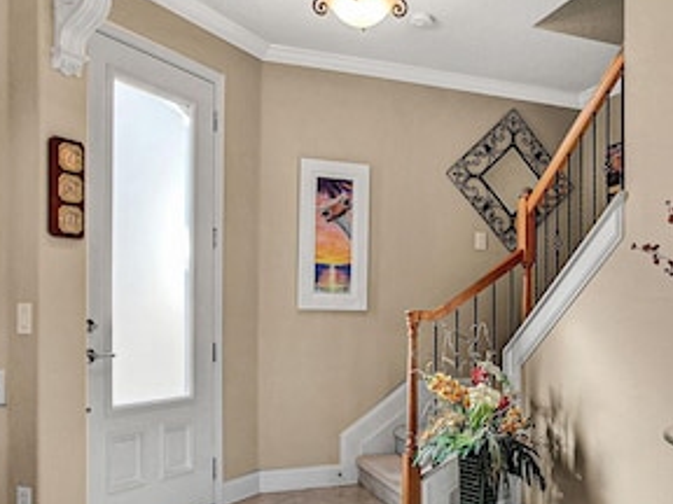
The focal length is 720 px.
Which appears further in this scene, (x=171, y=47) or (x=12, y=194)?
(x=171, y=47)

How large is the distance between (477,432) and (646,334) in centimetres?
97

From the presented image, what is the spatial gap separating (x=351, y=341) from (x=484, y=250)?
45.0 inches

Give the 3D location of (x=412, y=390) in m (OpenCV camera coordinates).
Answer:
(0.39, 0.71, 3.62)

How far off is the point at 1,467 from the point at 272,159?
7.40 ft

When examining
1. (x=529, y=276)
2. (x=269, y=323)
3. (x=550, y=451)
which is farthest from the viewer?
(x=269, y=323)

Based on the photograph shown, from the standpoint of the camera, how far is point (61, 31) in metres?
3.26

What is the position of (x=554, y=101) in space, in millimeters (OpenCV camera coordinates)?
(1600, -1099, 5132)

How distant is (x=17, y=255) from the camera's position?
126 inches

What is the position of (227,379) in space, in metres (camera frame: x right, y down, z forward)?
(-0.60, 0.75, 4.32)

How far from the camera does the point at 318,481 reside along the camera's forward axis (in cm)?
450

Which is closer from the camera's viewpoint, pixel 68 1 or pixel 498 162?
pixel 68 1

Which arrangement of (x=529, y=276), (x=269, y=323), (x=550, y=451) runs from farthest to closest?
(x=269, y=323) → (x=529, y=276) → (x=550, y=451)

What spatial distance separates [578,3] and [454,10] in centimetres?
65

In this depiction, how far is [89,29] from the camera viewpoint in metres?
3.33

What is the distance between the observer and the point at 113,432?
12.1 ft

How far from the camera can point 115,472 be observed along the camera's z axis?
3671 millimetres

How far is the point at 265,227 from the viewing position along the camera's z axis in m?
4.58

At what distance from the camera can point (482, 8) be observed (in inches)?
150

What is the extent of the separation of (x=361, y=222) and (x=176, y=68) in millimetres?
1359

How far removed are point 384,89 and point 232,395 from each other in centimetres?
216

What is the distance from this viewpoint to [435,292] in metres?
4.82

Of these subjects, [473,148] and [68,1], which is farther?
[473,148]
